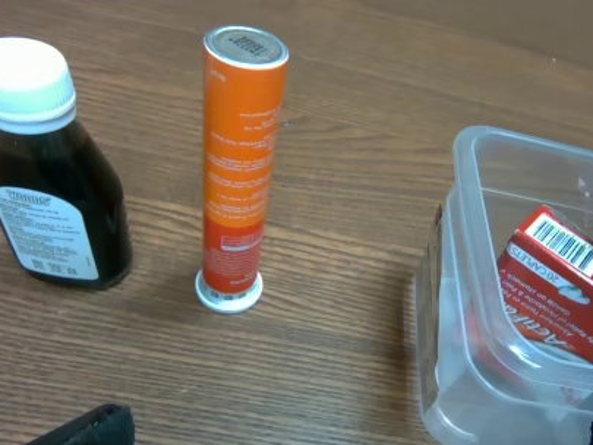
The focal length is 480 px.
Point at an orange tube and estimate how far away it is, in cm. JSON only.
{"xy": [245, 53], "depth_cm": 15.0}
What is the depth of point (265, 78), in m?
0.151
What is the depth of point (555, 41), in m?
0.564
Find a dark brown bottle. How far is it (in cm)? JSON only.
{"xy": [53, 189], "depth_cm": 18.3}
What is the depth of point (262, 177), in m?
0.185
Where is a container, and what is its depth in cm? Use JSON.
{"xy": [514, 400], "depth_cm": 16.8}
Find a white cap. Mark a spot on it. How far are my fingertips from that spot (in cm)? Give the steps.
Where the fingertips would meet: at (354, 433), depth: about 9.5 cm
White cap: at (16, 70), depth: about 15.7 cm
Ahead = object depth - fingertip depth = 15.7 - 9.5 = 6.2 cm
Right of the fingertips: about -11.3 cm
Down from the fingertips: about -9.8 cm
Straight-line distance = sqrt(ahead^2 + right^2 + down^2) = sqrt(6.2^2 + (-11.3)^2 + (-9.8)^2) = 16.2 cm
